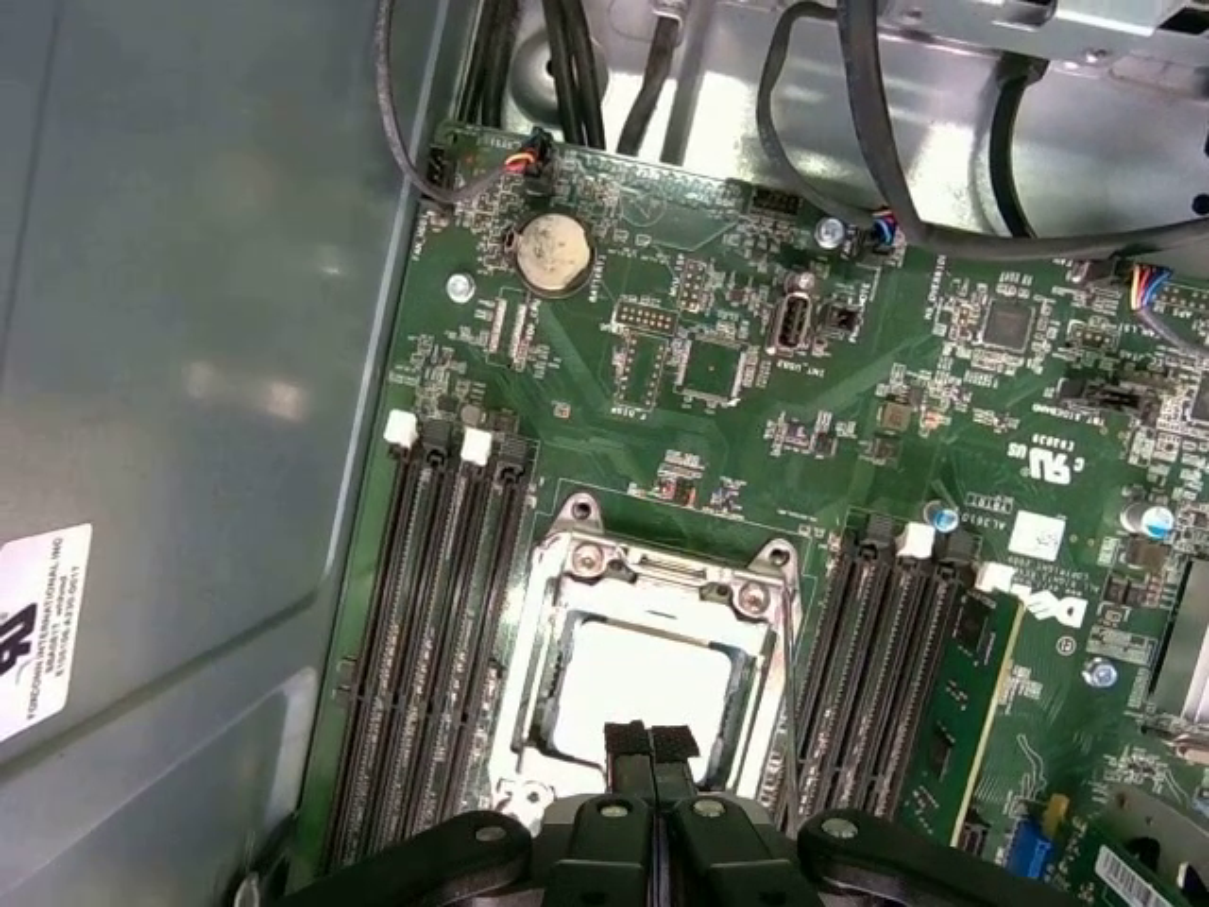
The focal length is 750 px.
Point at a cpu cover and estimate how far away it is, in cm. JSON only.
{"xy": [664, 569], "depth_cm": 20.4}
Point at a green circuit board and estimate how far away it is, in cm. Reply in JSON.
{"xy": [643, 361], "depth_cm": 20.5}
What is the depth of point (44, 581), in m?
0.105
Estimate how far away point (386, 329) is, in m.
0.208
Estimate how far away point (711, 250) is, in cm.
20.1
